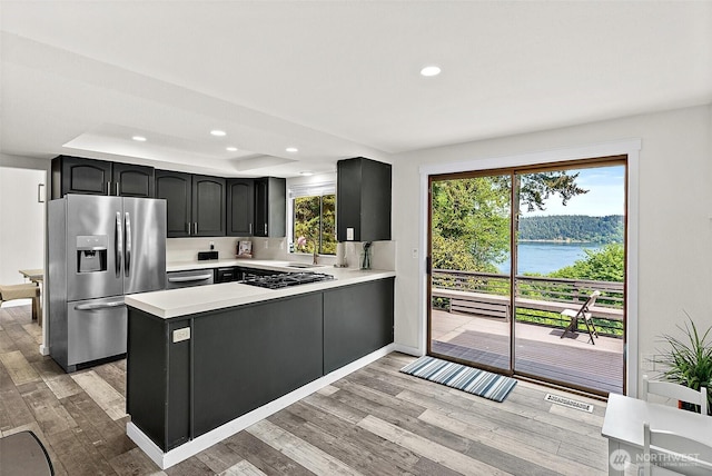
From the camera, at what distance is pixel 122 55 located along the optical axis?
1.96m

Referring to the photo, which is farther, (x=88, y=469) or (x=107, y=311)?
(x=107, y=311)

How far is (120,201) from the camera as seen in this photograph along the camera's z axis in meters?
3.99

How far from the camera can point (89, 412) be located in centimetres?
290

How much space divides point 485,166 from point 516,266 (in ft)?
3.49

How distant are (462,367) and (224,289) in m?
2.58

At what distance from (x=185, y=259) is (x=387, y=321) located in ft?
10.4

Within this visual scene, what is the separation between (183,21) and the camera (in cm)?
164

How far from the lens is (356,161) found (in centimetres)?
411

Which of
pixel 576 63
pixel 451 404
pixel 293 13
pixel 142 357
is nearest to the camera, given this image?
pixel 293 13

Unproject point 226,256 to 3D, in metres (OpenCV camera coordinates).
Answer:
(-2.13, 0.30, 6.04)

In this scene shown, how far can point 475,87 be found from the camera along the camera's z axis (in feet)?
7.79

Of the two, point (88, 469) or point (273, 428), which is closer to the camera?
point (88, 469)

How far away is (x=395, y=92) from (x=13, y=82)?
7.20 ft

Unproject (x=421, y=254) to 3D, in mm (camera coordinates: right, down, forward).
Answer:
(750, 186, 4234)

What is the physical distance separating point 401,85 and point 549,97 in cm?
107

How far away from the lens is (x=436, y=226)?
4270 millimetres

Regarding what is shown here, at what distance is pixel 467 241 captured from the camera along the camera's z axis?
406 centimetres

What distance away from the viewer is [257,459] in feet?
7.71

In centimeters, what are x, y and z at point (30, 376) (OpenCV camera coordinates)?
(-317, 135, 358)

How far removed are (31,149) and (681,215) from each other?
569 centimetres

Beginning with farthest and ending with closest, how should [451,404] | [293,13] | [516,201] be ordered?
1. [516,201]
2. [451,404]
3. [293,13]

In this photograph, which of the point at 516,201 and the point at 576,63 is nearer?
the point at 576,63
